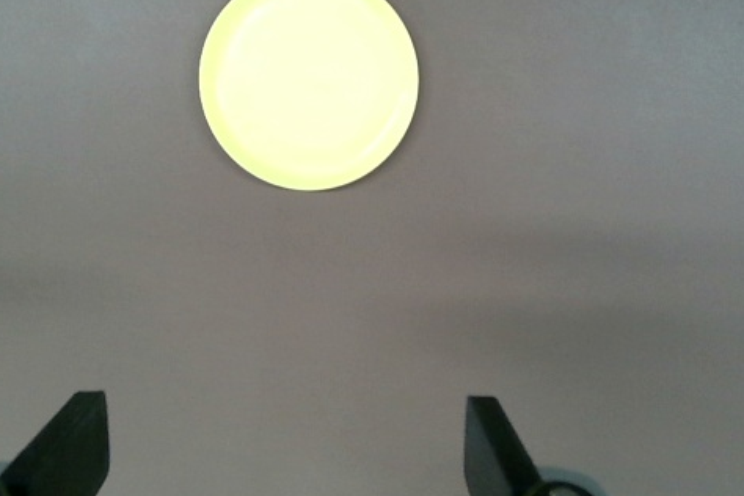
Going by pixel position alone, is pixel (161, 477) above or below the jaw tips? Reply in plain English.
Pixel (161, 477) appears below the jaw tips in the image.
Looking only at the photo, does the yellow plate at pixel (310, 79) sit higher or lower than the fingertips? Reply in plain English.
In the photo, the yellow plate at pixel (310, 79) appears higher than the fingertips.
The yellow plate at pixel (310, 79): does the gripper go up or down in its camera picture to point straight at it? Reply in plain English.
Needs to go up.
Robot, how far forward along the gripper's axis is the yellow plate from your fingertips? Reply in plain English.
Still 38.2 centimeters.
